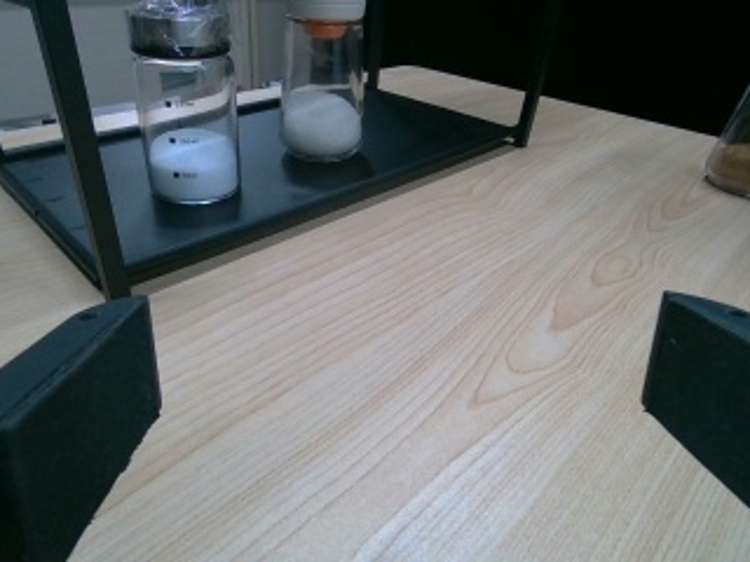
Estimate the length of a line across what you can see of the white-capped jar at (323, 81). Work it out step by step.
Real span: about 6.4 cm
Edges: (284, 81), (362, 81)
Apparent span = 362 - 284 = 78 px
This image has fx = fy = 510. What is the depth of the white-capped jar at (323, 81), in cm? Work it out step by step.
Depth = focal length * real span / apparent span = 510 * 6.4 / 78 = 41.8 cm
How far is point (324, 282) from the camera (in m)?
0.32
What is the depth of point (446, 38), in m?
1.15
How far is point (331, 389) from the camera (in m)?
0.24
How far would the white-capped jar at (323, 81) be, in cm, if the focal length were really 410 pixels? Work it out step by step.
Depth = focal length * real span / apparent span = 410 * 6.4 / 78 = 33.6 cm
